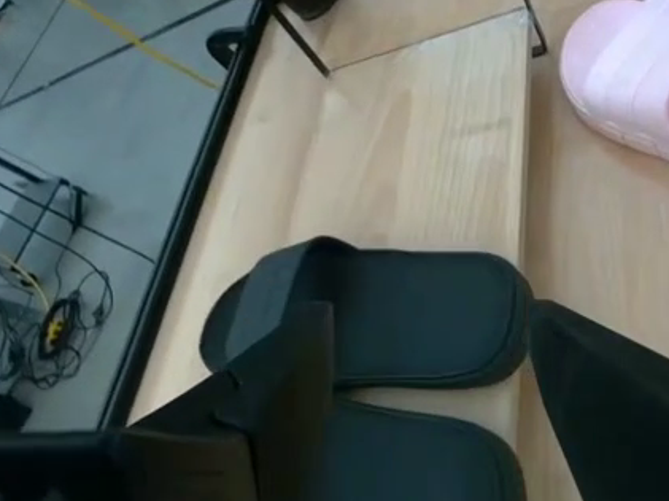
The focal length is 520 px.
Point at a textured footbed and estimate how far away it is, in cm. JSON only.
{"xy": [431, 307], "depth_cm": 29.2}
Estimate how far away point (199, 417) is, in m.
0.060
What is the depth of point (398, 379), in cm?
28.3
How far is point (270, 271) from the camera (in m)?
0.329
